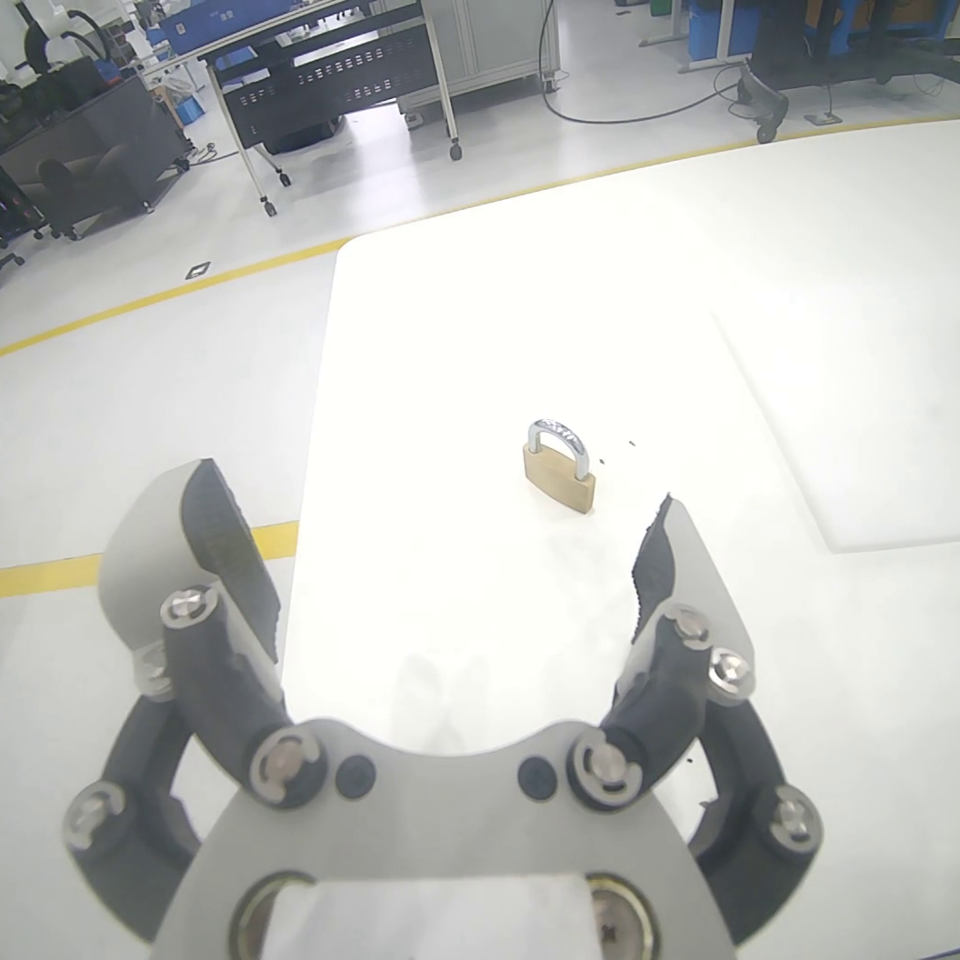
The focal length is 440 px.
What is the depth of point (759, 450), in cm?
25.7
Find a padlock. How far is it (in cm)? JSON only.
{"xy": [552, 471], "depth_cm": 25.4}
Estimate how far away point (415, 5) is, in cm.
189.7
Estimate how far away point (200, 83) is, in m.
4.95
